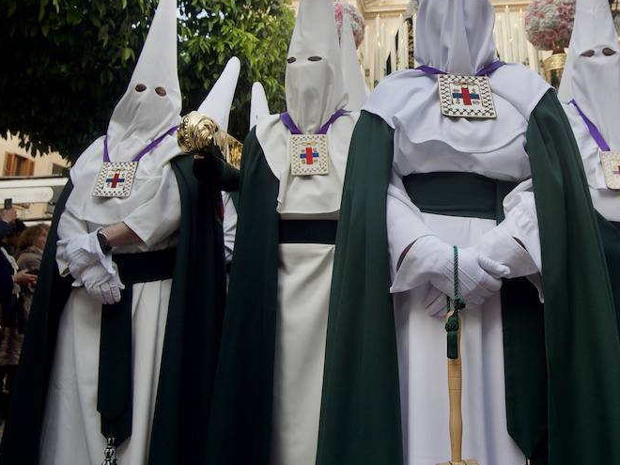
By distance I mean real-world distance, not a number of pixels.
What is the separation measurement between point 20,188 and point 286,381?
15301 mm

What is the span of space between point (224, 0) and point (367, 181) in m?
7.53

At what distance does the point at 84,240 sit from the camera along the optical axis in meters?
3.11

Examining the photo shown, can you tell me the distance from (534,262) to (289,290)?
4.58ft

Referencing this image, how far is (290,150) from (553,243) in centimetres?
163

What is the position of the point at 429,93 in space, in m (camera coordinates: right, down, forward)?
(0.46, -0.53, 2.29)

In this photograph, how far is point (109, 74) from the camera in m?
6.36

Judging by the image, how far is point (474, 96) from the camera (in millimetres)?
2251

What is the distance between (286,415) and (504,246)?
1491 mm

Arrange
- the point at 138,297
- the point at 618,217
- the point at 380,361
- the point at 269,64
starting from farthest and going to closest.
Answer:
the point at 269,64
the point at 138,297
the point at 618,217
the point at 380,361

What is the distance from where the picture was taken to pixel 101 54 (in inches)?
244

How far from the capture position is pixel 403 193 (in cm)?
218

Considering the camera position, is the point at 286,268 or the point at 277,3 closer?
the point at 286,268

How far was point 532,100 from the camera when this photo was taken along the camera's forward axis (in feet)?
7.06

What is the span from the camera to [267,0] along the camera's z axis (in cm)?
943

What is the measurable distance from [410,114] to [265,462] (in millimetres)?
1648

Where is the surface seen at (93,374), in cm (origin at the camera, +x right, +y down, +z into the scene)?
(-101, 67, 327)

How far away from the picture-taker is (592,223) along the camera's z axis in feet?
6.45

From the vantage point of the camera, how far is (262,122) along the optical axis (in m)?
3.33

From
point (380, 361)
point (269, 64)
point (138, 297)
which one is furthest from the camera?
point (269, 64)

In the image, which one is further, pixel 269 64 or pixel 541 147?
pixel 269 64

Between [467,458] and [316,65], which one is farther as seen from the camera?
[316,65]

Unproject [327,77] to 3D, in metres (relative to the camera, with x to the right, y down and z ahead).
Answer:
(0.10, -0.81, 3.19)
